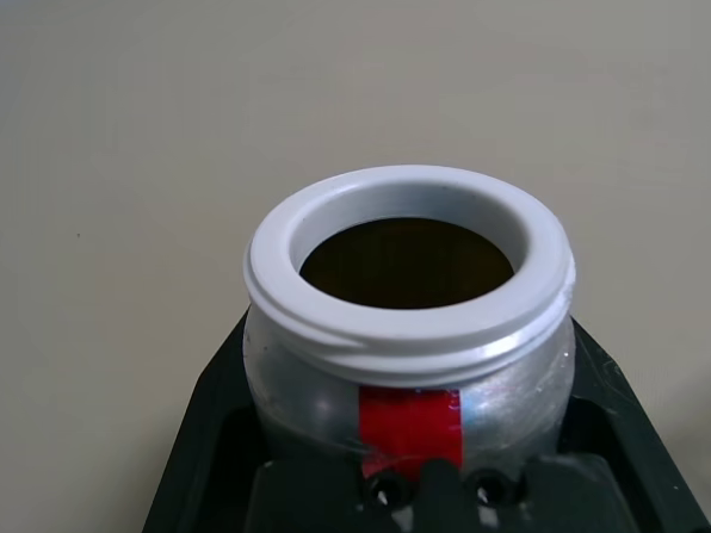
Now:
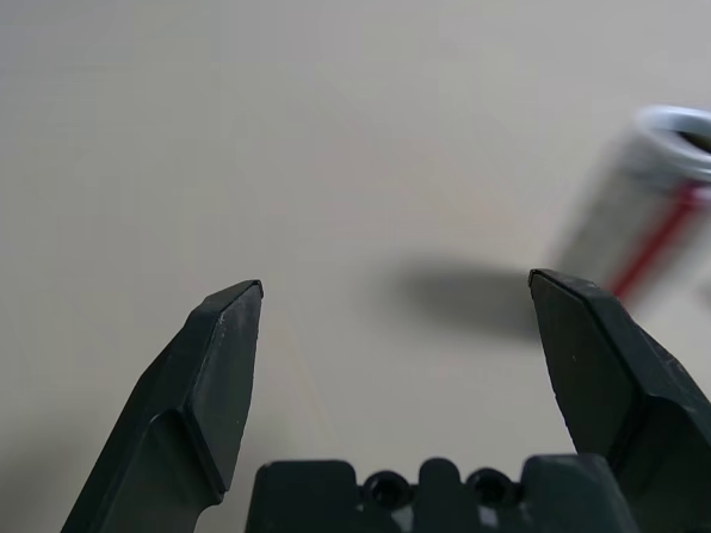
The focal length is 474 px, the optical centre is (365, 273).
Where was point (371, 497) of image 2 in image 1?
on the gripper
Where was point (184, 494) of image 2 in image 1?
on the gripper
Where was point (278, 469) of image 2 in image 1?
on the gripper
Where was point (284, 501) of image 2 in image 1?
on the gripper
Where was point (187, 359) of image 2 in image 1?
on the gripper
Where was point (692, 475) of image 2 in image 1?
on the gripper
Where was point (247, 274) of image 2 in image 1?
out of view
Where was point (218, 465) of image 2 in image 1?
on the gripper
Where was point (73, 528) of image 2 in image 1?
on the gripper
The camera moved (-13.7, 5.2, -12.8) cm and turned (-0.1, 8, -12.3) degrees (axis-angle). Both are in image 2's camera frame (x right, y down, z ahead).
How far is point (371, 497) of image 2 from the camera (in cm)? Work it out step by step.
In image 1: it moves with the camera, so can't triangulate
Estimated depth: about 6.1 cm
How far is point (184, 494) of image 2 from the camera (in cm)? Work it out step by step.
In image 1: it moves with the camera, so can't triangulate
Estimated depth: about 8.2 cm
